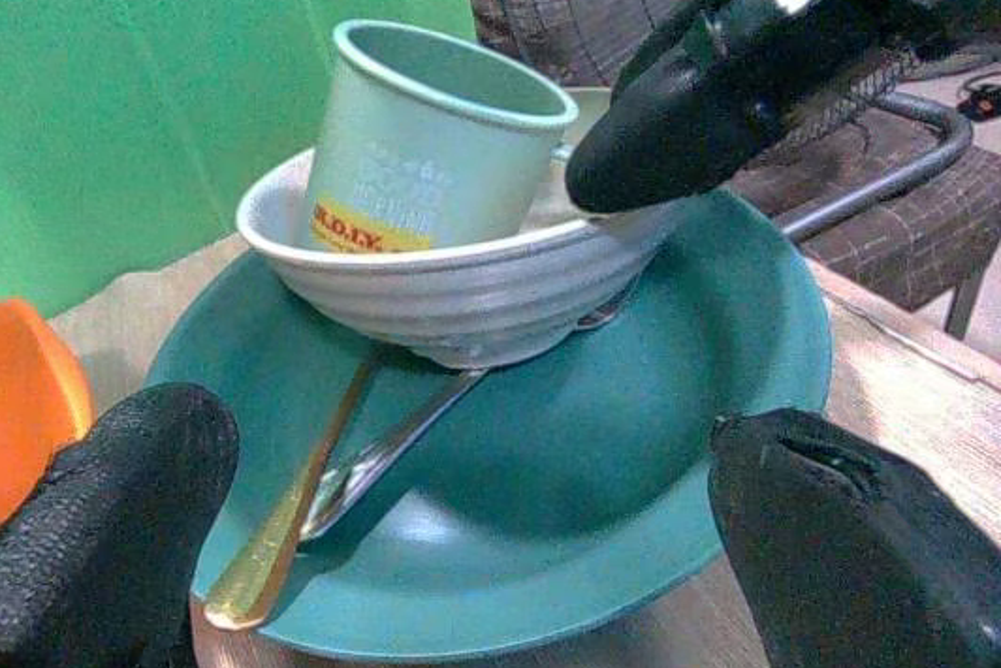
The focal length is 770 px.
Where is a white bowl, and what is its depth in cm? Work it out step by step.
Location: (493, 302)
Endpoints: (254, 250), (635, 275)
Span in pixels = √((635 − 254)² + (275 − 250)²) = 382 px
Physical span ≈ 11.0 cm
Depth = focal length × physical span ÷ span in pixels = 770 × 11.0 ÷ 382 = 22.2 cm
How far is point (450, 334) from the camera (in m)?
0.217
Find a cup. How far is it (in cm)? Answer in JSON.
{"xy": [443, 128], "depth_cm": 21.4}
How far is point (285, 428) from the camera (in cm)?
26.5
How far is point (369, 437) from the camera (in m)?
0.253
